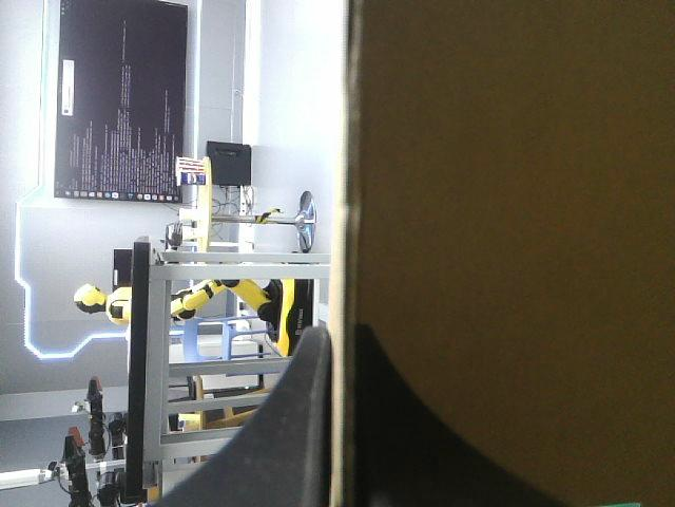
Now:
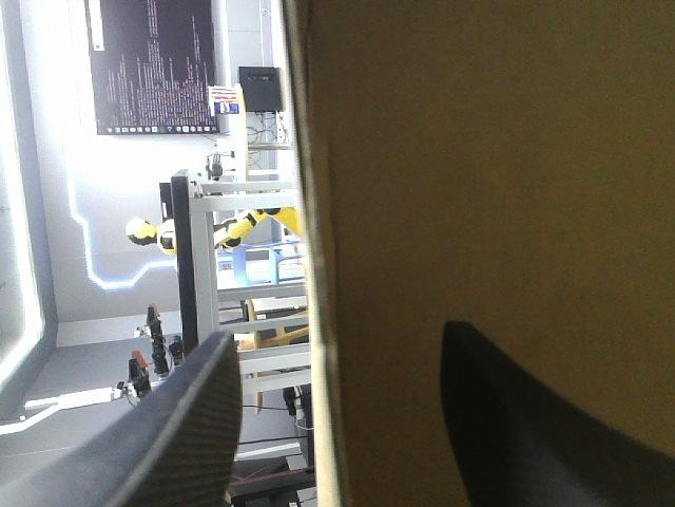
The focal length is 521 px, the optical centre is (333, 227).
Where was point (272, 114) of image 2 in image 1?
[237, 188]
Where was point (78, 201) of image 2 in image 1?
[24, 264]
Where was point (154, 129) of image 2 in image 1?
[114, 195]
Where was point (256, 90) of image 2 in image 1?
[223, 164]
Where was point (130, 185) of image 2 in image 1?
[82, 250]
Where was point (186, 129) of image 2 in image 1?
[147, 197]
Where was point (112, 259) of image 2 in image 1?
[52, 327]
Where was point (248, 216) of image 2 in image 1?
[205, 287]
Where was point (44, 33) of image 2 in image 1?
[13, 95]
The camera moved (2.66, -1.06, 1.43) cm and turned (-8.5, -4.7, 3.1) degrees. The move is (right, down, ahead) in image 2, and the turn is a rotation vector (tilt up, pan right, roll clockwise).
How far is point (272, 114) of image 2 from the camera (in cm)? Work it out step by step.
Match in image 1: (237, 188)
Lens distortion: small
Corrected for the turn = (237, 188) rotated by (8.5, 4.7, -3.1) degrees = (275, 114)
Shift in x = 275 - 272 = 3 px, too small to triangulate
Depth by eye ≈ 607.3 cm
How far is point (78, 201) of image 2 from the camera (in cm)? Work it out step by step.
Match in image 1: (24, 264)
Lens distortion: small
Corrected for the turn = (24, 264) rotated by (8.5, 4.7, -3.1) degrees = (80, 201)
Shift in x = 80 - 78 = 2 px, too small to triangulate
Depth by eye ≈ 580.6 cm
